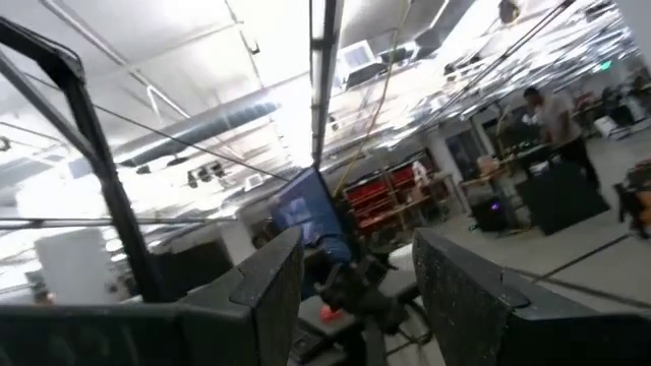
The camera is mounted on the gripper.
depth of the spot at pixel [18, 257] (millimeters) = 3655
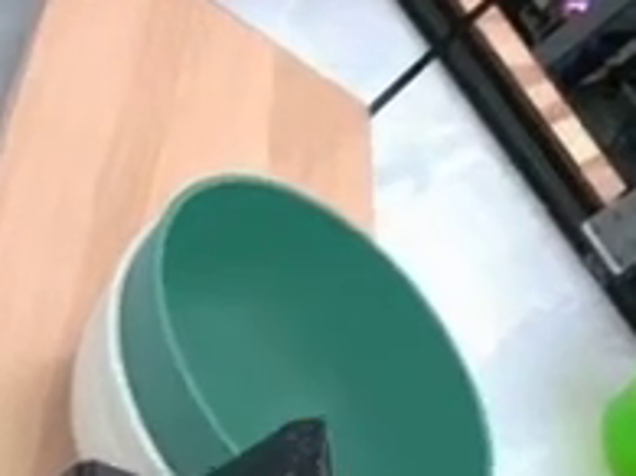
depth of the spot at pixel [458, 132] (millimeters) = 825
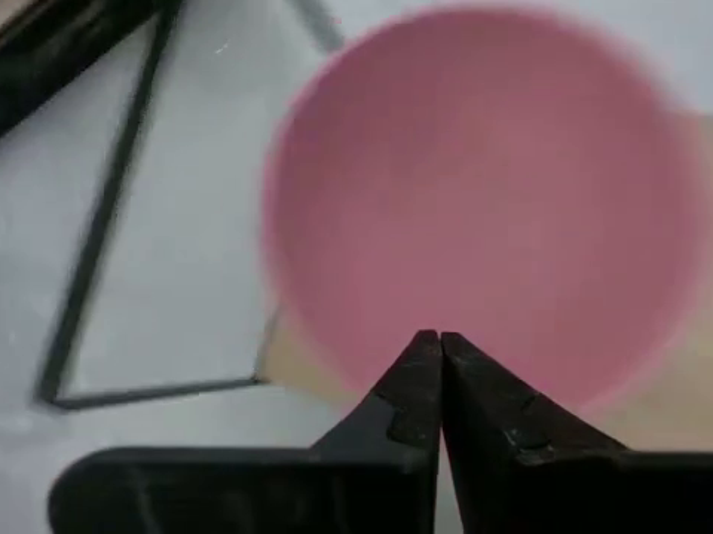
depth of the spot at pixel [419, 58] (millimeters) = 185
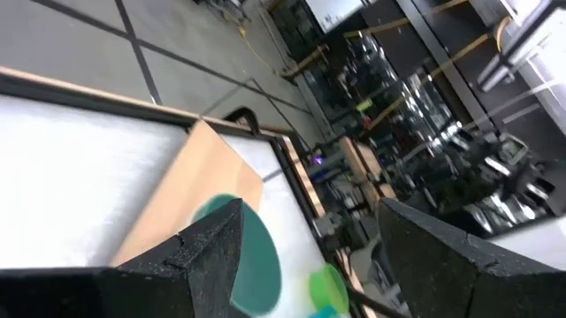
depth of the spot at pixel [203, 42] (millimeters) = 2773
